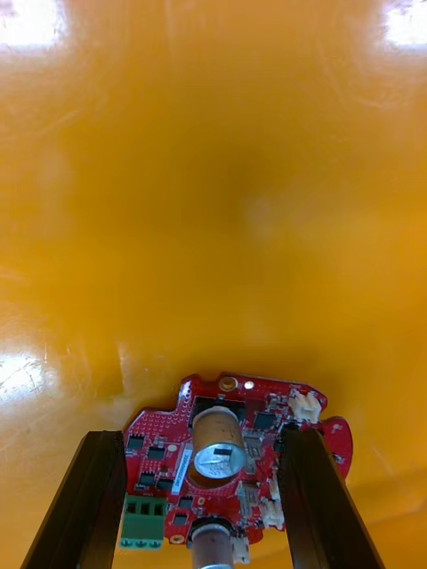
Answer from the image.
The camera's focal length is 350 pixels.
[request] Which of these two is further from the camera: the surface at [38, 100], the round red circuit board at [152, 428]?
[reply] the round red circuit board at [152, 428]
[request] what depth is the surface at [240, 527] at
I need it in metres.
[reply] roughly 0.142 metres
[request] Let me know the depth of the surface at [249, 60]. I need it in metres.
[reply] roughly 0.081 metres
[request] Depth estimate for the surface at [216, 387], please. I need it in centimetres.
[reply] roughly 11.4 centimetres
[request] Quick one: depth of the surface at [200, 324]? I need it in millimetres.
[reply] roughly 108 millimetres
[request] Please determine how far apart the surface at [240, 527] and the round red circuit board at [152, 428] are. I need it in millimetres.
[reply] roughly 66 millimetres
